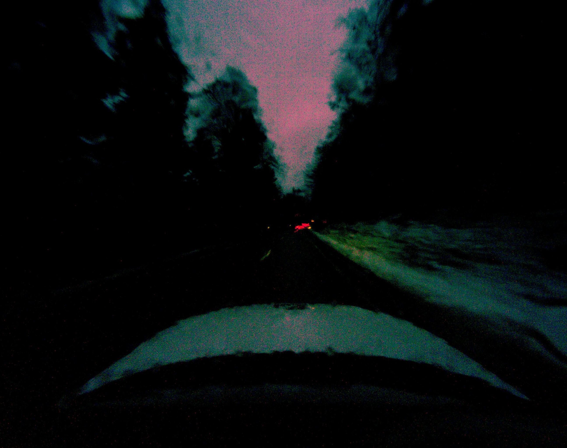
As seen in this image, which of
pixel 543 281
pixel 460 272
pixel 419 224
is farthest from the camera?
pixel 419 224

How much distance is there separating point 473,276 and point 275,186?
142 ft

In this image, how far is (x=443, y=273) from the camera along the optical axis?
533cm

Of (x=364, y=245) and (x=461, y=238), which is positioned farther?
(x=364, y=245)

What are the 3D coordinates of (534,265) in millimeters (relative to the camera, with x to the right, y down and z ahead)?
(4698, 809, 4038)

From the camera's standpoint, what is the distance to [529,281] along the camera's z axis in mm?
3788

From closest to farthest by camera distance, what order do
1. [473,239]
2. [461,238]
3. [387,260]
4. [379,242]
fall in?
[473,239], [461,238], [387,260], [379,242]

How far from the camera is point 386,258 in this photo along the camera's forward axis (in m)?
8.18

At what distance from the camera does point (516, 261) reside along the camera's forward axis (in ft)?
14.4

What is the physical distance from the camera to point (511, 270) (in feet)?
14.0

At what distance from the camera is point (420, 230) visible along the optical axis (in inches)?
322

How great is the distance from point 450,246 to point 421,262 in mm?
870

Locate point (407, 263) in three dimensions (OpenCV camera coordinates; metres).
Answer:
(3.96, 1.34, 7.00)

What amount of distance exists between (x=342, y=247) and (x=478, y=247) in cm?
744

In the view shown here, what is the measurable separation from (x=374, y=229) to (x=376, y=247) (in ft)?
7.08

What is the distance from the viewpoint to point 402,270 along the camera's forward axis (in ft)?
20.4

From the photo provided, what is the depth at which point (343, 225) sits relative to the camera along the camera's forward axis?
61.9ft

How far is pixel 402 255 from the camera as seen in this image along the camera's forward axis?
7689 millimetres

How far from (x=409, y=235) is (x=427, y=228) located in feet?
2.28

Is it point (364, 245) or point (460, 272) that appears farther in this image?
point (364, 245)

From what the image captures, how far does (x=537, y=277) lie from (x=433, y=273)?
189cm

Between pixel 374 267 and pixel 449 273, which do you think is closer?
pixel 449 273

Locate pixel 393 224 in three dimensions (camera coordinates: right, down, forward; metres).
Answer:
(5.31, 0.10, 10.62)
